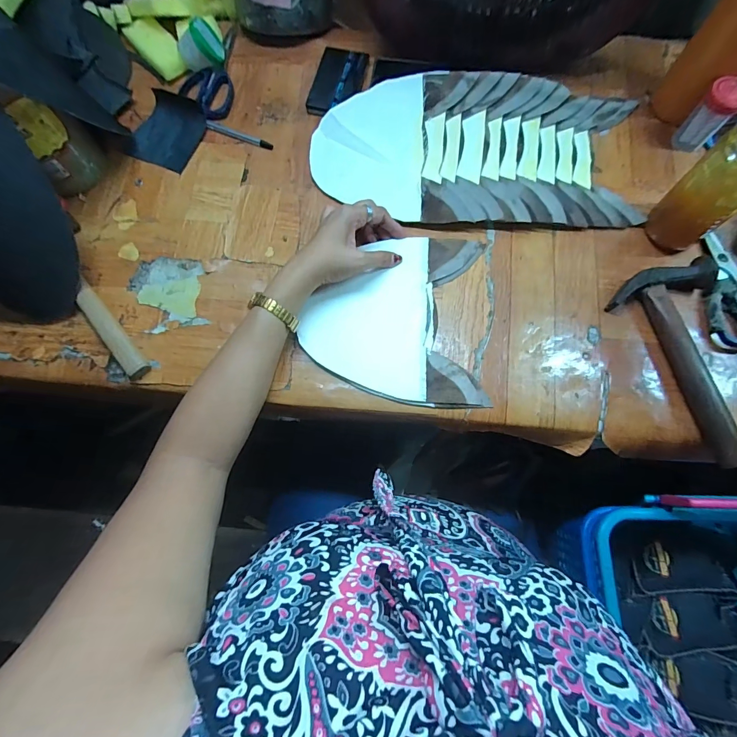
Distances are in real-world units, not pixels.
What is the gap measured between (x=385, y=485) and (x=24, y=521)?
99.5 centimetres

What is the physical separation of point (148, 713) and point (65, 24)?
2.696 ft

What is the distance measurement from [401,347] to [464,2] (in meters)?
0.443

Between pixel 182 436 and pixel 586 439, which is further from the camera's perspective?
pixel 586 439

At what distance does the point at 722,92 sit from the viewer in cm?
43.8

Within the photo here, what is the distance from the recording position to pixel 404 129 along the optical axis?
47.8 cm

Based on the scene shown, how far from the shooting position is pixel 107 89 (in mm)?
542

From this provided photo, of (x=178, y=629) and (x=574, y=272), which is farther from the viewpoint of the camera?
(x=574, y=272)

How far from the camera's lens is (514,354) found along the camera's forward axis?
416mm

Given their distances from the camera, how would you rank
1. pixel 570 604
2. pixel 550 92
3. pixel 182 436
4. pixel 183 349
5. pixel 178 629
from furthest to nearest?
pixel 550 92 → pixel 183 349 → pixel 182 436 → pixel 570 604 → pixel 178 629

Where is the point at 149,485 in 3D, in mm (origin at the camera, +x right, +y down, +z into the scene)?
(-188, 100, 317)

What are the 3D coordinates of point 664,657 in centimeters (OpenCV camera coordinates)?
(40.1, 39.2, 51.0)

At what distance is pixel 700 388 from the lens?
38.7 cm

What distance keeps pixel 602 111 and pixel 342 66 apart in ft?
1.192

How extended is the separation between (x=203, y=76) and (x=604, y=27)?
543 millimetres

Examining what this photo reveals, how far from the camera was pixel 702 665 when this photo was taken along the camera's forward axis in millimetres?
522

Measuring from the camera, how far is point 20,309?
435 mm

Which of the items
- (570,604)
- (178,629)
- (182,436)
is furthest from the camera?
(182,436)

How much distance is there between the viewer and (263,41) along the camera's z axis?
0.567 meters

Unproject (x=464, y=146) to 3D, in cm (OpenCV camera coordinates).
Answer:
(12.2, -28.3, 47.8)

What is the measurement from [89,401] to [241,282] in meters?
0.823

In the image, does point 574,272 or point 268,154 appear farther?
point 268,154

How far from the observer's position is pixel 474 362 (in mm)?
414
